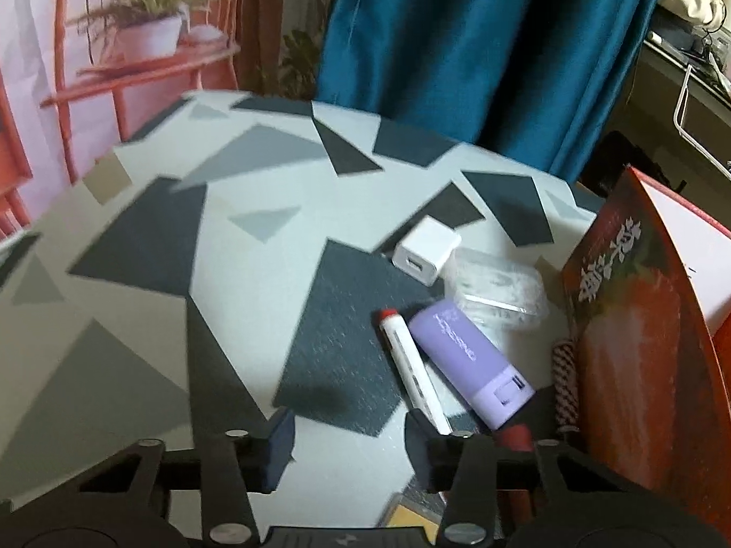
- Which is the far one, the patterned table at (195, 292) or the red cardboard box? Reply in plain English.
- The patterned table lies farther out.
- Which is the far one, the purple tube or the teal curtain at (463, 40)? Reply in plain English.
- The teal curtain lies farther out.
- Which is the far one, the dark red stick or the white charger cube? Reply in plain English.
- The white charger cube lies farther out.
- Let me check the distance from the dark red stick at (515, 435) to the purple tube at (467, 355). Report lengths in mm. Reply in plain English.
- Best guess: 59 millimetres.
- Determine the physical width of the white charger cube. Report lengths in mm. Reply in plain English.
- I'd put it at 37 millimetres.
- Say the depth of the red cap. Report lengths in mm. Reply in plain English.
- The camera is 274 millimetres from the red cap.
